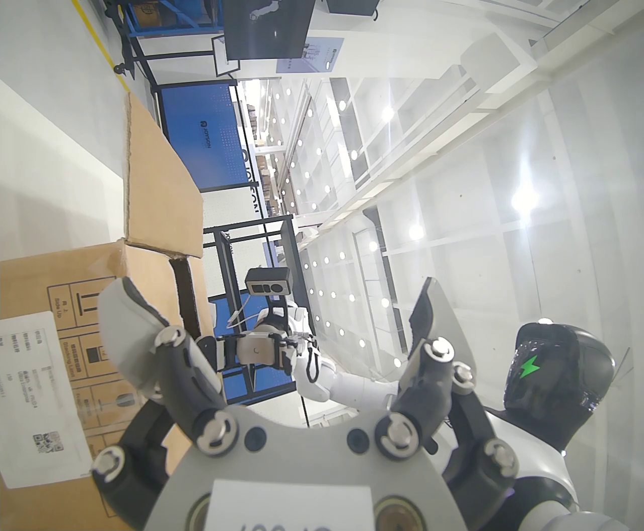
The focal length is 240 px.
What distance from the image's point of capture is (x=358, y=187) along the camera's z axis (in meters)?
5.665

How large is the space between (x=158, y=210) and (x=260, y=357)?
8.85 inches

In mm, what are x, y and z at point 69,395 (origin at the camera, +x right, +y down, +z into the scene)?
(-182, 94, 149)

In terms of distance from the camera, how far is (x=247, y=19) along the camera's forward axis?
211.6cm

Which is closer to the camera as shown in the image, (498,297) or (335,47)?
(335,47)

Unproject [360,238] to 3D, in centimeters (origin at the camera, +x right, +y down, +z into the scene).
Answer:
(99.6, -70.0, 631.6)

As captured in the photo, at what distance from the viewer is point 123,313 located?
0.077 m

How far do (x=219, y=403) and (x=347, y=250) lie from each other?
6537 mm

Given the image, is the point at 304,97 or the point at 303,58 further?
the point at 304,97

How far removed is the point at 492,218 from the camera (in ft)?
13.852

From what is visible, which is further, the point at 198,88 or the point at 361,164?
the point at 361,164

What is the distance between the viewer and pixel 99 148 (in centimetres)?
150.9

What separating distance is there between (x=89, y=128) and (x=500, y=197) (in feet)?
17.821

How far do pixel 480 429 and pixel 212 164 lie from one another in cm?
364.3

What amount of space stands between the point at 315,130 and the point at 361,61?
2.131 metres

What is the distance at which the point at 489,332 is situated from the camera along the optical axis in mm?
4399

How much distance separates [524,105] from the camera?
4.135 metres

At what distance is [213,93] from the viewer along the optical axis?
311.4 cm

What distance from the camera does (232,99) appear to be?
10.506 feet

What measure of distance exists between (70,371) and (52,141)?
35.9 cm

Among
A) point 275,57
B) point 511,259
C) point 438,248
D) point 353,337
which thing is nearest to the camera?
point 275,57

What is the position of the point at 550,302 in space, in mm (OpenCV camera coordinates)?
(3912, 634, 4112)

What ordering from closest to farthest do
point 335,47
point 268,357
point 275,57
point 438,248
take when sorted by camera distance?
point 268,357 < point 275,57 < point 335,47 < point 438,248
